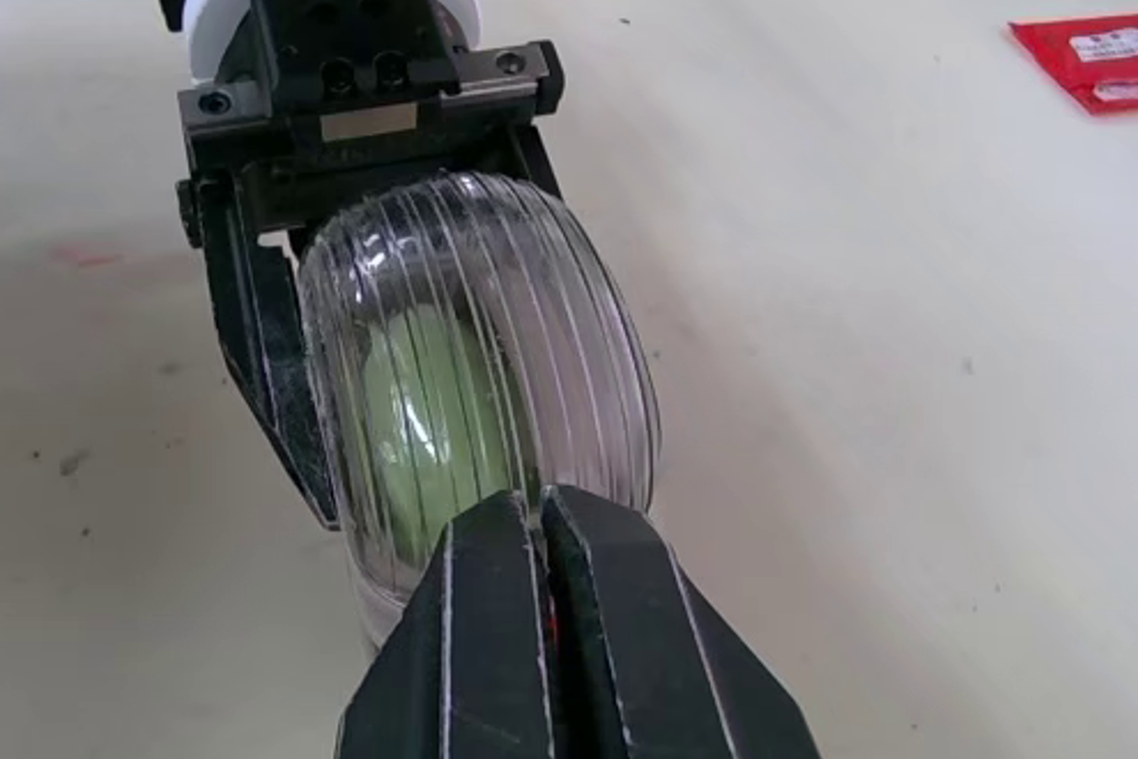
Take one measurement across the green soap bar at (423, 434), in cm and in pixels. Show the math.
Physical size ≈ 1.8 cm
Edge pixels: (370, 449), (497, 415)
Size in pixels = √((497 − 370)² + (449 − 415)²) = 131 px
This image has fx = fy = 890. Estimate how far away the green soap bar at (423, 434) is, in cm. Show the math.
Distance = focal length × physical size ÷ size in pixels = 890 × 1.8 ÷ 131 = 12.2 cm
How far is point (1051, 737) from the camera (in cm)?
19.4
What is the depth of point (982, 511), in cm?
22.9
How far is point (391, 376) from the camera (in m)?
0.123
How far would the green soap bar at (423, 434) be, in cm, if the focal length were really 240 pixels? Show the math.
Distance = focal length × physical size ÷ size in pixels = 240 × 1.8 ÷ 131 = 3.3 cm
